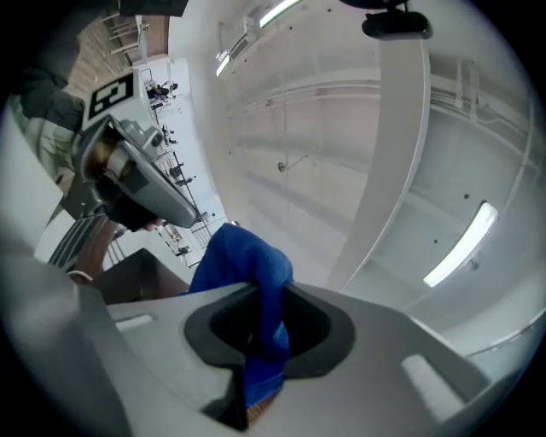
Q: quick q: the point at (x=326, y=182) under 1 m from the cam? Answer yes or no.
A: No
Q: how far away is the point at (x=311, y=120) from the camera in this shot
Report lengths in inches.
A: Approximately 77.1 in.
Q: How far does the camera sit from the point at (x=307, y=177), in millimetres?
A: Its depth is about 2550 mm.
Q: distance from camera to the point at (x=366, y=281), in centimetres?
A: I'd estimate 225.7 cm.
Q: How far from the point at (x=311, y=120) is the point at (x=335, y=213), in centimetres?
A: They're about 181.3 cm apart.
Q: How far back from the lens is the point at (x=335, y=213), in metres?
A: Around 2.393 m.
